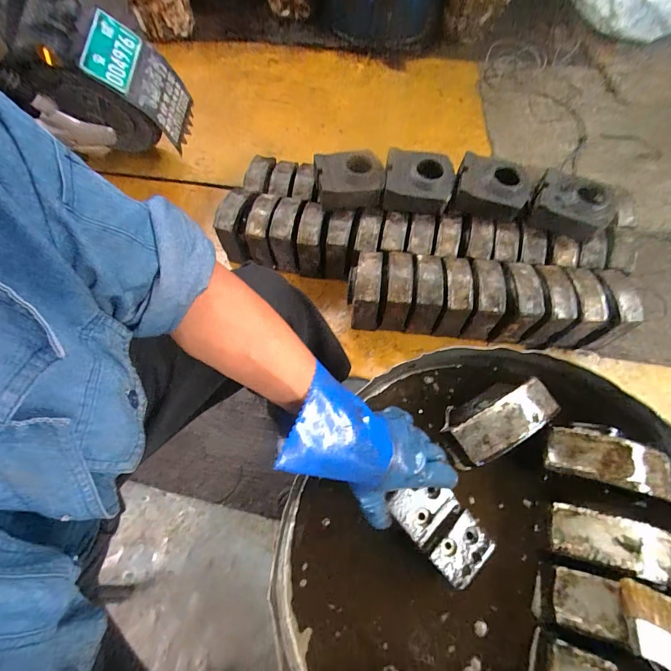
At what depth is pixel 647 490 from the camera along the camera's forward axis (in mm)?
447

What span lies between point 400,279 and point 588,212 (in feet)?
1.688

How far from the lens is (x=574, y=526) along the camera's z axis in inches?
17.52

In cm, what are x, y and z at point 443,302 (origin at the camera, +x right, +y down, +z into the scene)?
(26.7, -8.1, 87.0)

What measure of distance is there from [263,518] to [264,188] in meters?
0.931

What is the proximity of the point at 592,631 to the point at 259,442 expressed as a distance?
67.7 cm

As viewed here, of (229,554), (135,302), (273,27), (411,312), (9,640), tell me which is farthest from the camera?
(273,27)

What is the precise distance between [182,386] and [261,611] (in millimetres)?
560

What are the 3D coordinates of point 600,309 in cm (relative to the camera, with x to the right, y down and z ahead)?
(64.3, -6.3, 85.2)

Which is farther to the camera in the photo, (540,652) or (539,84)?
(539,84)

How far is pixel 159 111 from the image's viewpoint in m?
1.143

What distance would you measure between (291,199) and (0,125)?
0.859m

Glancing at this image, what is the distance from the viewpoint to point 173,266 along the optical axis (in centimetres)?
31.1

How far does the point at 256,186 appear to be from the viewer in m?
1.109

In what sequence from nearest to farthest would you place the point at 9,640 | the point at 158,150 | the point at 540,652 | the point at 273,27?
the point at 9,640, the point at 540,652, the point at 158,150, the point at 273,27

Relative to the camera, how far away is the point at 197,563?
2.465ft

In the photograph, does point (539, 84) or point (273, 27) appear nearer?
point (539, 84)

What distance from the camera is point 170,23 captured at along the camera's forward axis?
6.151 feet

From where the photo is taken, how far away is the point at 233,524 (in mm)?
777

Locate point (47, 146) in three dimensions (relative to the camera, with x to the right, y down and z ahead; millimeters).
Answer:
(-188, -124, 230)

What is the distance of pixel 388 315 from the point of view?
947 millimetres

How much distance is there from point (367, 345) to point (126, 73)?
112.1 cm

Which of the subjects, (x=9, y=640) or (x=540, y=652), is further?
(x=540, y=652)
